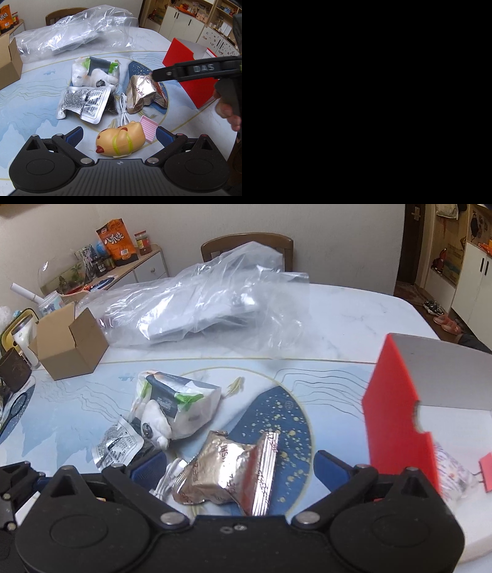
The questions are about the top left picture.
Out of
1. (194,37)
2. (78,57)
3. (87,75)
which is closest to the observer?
(87,75)

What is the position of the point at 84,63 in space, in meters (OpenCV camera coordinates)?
(-0.075, -0.080, 0.223)

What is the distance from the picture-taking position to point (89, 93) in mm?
191

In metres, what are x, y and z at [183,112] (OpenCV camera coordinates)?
(0.163, 0.032, 0.256)

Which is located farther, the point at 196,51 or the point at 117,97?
the point at 196,51

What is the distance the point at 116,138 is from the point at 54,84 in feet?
0.66

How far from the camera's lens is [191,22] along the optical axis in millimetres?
1378

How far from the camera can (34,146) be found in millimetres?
72

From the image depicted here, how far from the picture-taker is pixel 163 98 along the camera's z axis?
233mm

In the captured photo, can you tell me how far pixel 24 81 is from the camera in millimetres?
227

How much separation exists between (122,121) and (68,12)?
1.13 metres

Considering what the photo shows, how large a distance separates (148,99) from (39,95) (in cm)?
24.6

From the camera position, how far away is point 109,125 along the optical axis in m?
0.21

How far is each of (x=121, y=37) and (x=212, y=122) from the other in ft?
1.29

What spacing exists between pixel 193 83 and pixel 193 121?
0.11m

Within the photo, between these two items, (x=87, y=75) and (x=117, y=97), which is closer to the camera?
(x=87, y=75)

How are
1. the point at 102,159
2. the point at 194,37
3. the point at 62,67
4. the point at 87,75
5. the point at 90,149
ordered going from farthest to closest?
the point at 194,37 > the point at 62,67 > the point at 87,75 > the point at 90,149 > the point at 102,159

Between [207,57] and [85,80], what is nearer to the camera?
[85,80]

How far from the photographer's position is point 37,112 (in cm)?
19.2

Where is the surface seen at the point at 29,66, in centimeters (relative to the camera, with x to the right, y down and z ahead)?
(-28.6, -10.8, 26.2)

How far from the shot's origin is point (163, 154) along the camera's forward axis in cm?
6.5

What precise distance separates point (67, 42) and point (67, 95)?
0.19 meters

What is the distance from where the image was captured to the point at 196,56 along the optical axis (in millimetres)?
411
